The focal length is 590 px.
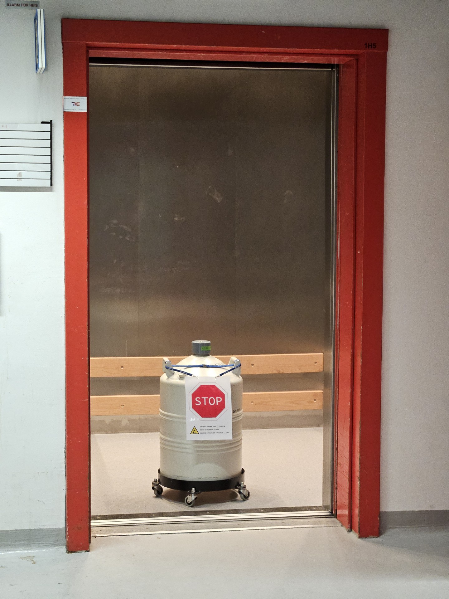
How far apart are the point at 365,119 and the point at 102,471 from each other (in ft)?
8.82

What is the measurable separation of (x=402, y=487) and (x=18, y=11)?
2878mm

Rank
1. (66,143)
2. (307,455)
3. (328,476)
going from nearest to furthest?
(66,143)
(328,476)
(307,455)

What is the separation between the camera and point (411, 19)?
284 cm

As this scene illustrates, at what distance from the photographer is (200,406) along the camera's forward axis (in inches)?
126

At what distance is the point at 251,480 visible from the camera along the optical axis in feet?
12.3

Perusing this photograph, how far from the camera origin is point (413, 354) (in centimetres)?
294

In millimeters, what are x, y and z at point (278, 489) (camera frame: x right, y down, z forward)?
(330, 1151, 3588)

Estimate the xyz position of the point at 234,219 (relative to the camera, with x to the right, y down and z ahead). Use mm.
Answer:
(77, -626, 4648)

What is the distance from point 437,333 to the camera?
2951mm

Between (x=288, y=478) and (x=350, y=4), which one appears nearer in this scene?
(x=350, y=4)

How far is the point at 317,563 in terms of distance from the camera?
2.64 m

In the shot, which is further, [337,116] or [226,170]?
[226,170]

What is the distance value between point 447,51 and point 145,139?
2378mm

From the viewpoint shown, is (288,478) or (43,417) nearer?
(43,417)

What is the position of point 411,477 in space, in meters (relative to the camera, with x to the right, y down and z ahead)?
(0.94, 0.89, 2.96)

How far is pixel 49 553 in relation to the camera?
271 cm

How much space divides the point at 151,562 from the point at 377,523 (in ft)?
3.67

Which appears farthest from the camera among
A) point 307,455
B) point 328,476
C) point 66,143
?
point 307,455

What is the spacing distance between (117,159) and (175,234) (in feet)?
2.38

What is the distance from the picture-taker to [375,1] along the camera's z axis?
2816mm

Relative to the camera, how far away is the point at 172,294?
4.54m

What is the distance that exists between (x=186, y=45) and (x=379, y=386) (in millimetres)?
1858
